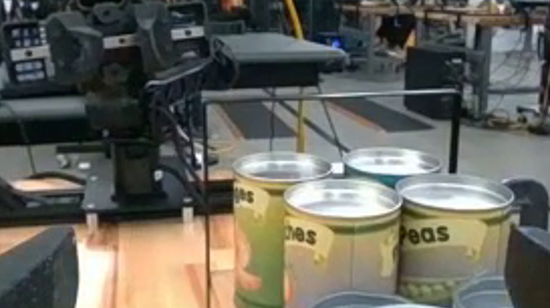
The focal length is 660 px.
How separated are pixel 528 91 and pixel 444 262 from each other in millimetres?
4261

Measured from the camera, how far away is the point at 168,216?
2.430ft

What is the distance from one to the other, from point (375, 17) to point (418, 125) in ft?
4.07

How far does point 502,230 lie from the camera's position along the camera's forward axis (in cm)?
37.3

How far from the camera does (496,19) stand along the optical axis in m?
4.04

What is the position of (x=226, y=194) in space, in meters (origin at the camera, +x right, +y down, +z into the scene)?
(-0.060, 0.049, 0.796)

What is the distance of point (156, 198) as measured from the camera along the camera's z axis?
2.457 ft

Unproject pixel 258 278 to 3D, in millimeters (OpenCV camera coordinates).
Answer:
(-11, 82, 430)

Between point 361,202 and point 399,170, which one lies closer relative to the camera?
point 361,202

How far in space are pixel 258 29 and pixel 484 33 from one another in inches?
114.85

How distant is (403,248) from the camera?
0.38m

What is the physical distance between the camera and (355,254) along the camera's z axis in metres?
0.35

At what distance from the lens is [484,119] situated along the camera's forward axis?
4.28 metres

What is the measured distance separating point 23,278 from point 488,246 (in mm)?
326

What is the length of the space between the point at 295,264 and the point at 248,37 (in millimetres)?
1054

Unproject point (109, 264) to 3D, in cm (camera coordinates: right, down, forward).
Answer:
(-15.9, 10.6, 62.1)

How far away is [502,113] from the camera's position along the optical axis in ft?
13.93

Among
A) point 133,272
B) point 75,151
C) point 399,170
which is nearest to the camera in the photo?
point 399,170

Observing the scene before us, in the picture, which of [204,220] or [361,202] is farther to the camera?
[204,220]

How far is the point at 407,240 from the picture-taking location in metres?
0.38

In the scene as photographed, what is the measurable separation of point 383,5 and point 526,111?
134.0cm

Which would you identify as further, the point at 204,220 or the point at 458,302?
the point at 204,220

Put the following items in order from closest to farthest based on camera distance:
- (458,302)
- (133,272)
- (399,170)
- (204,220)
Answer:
(458,302) < (399,170) < (133,272) < (204,220)
